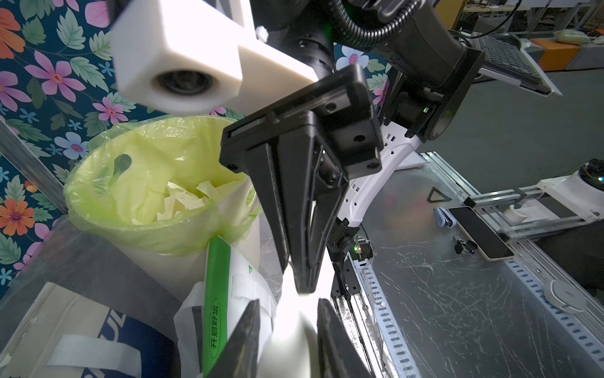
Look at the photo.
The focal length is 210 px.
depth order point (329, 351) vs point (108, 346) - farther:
point (108, 346)
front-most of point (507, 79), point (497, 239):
point (507, 79)
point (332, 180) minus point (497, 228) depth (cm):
-46.5
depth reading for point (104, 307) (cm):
28.0
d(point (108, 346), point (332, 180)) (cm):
33.0
